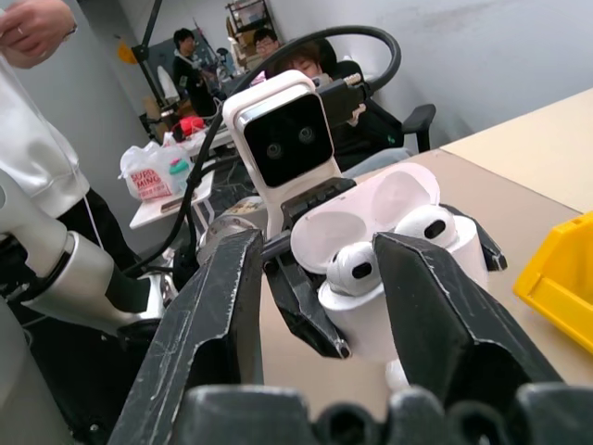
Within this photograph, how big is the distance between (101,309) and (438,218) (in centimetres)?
29.0

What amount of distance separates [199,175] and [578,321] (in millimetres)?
287

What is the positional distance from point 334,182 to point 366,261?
0.276 ft

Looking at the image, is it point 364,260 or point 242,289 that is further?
point 364,260

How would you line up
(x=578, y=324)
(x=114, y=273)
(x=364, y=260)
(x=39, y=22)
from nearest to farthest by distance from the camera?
(x=364, y=260) → (x=578, y=324) → (x=114, y=273) → (x=39, y=22)

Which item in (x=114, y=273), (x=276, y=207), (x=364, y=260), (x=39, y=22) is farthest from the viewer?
(x=39, y=22)

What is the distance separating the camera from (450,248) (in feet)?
0.39

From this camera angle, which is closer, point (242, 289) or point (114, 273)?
point (242, 289)

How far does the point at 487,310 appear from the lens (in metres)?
0.06

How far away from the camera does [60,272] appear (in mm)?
272

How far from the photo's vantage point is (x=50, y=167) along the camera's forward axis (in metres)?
0.73

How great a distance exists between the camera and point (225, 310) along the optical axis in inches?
2.43

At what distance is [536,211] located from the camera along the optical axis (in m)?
0.42

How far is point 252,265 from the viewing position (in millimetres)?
79

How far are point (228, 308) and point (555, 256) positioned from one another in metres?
0.30

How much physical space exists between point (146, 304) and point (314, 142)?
0.24 meters

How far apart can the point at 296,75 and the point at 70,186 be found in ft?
2.48

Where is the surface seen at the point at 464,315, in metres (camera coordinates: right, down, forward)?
(0.029, 0.016, 0.062)

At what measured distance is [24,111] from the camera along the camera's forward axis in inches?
27.51

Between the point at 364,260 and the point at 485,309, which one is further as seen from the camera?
the point at 364,260

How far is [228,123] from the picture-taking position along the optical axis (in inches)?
6.89

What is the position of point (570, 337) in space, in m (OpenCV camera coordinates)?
(0.207, 0.086, 0.268)

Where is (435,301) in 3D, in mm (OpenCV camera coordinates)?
(27, 15, 67)
